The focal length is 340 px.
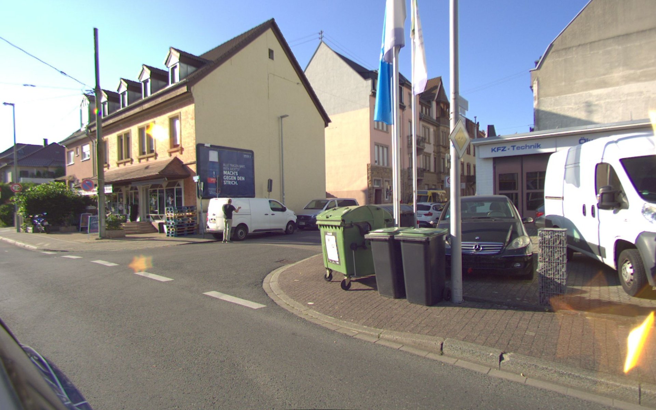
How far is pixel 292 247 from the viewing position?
12.8 m

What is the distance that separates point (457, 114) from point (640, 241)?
2928mm

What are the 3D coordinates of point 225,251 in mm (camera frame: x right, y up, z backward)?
(-3351, -1604, -11737)

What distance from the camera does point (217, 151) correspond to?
61.5 ft

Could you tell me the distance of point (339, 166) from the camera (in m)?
33.9

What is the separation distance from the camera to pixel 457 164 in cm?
487

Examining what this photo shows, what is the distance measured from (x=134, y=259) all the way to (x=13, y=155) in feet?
189

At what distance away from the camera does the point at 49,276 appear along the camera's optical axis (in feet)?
25.1

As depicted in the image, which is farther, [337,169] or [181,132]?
[337,169]

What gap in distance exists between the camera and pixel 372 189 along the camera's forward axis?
3198 centimetres

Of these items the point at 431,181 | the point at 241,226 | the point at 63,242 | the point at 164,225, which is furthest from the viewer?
the point at 431,181

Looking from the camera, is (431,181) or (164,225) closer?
(164,225)

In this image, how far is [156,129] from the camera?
20307 mm

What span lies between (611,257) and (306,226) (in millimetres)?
15560

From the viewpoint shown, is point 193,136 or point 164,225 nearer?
point 193,136

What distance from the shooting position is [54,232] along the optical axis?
23603mm

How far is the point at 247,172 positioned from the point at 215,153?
2427 millimetres

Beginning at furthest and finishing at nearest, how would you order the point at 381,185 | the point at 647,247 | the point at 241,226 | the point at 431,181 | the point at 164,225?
the point at 431,181 → the point at 381,185 → the point at 164,225 → the point at 241,226 → the point at 647,247

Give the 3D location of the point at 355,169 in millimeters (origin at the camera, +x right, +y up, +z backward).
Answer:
(3155, 3144, -32695)

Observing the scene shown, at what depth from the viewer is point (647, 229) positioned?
447cm

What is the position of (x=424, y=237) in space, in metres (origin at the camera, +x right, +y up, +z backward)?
(1.41, -0.45, -4.71)

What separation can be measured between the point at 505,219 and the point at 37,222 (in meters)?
26.6

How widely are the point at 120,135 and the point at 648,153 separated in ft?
87.6
